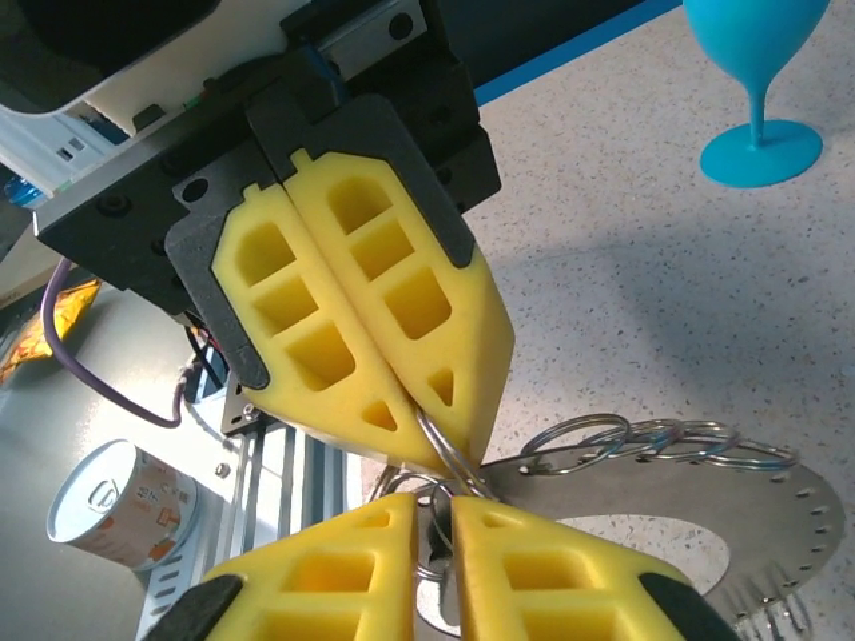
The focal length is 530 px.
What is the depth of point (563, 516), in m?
0.117
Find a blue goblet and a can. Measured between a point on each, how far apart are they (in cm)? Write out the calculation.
Blue goblet: at (750, 36), depth: about 29.3 cm
Can: at (123, 508), depth: about 34.2 cm
Offset across the image: about 47.7 cm
Depth offset = 34.2 - 29.3 = 4.9 cm
Straight-line distance = sqrt(offset across the image^2 + depth offset^2) = sqrt(47.7^2 + 4.9^2) = 48.0 cm
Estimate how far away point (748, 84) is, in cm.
33.2
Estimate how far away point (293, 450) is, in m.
0.393
